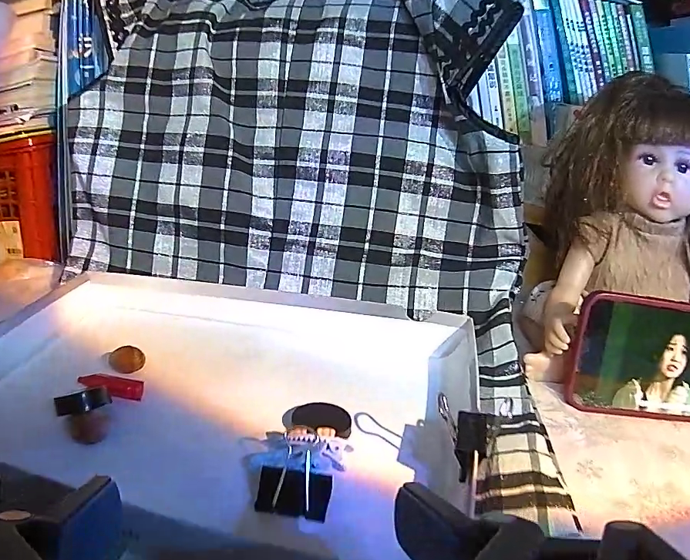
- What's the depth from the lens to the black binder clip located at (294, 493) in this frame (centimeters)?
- Depth: 24.6 cm.
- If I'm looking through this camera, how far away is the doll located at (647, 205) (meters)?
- 0.374 m.
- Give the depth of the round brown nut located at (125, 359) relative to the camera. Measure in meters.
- Maybe 0.343 m.
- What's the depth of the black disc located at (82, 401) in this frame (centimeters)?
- Approximately 28.2 cm.
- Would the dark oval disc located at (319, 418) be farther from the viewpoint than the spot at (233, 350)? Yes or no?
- No.
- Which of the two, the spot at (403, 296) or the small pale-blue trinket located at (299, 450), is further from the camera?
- The spot at (403, 296) is further.
